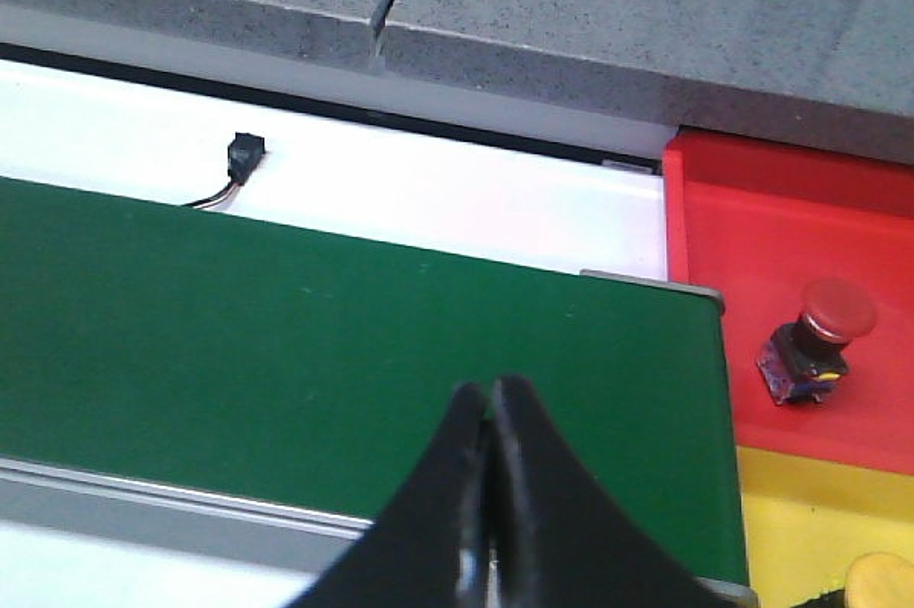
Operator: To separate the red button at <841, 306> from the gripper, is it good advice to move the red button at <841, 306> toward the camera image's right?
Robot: Yes
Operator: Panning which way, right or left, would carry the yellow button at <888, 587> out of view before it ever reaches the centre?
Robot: Left
